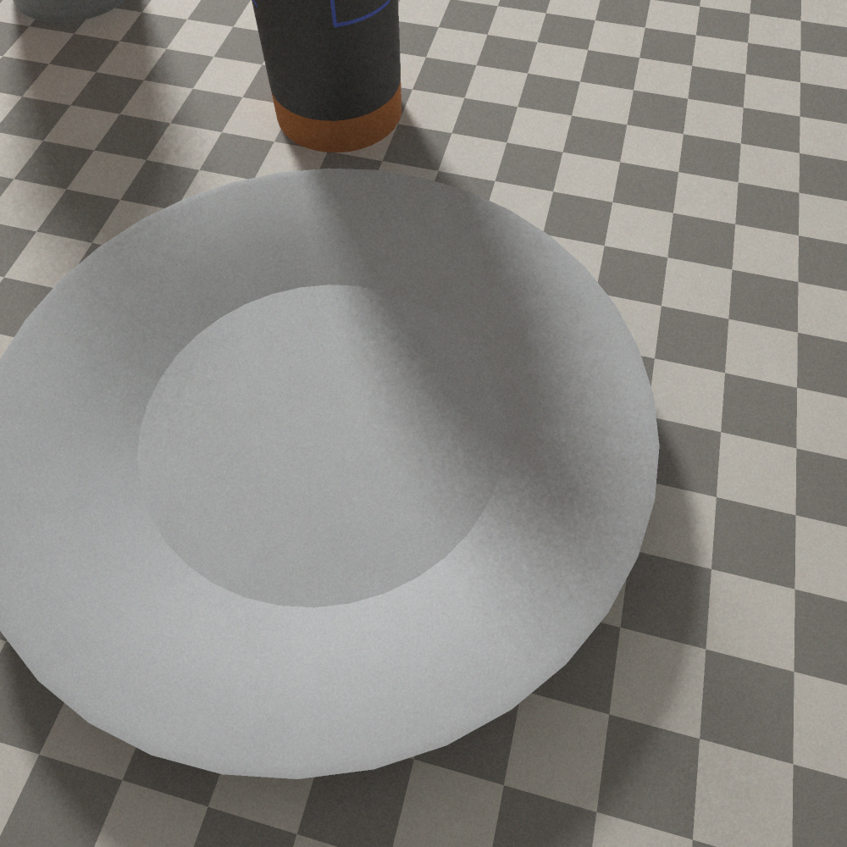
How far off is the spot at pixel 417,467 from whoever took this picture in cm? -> roughly 21.8 centimetres
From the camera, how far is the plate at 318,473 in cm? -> roughly 21.7 centimetres
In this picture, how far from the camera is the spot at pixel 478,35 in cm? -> roughly 33.0 centimetres
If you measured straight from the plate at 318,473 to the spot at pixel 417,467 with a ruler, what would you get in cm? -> roughly 3.0 centimetres
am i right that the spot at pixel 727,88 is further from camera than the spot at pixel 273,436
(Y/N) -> Y
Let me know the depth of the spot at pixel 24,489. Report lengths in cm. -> roughly 20.3 centimetres
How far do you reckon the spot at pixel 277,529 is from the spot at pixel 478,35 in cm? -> roughly 25.0 centimetres
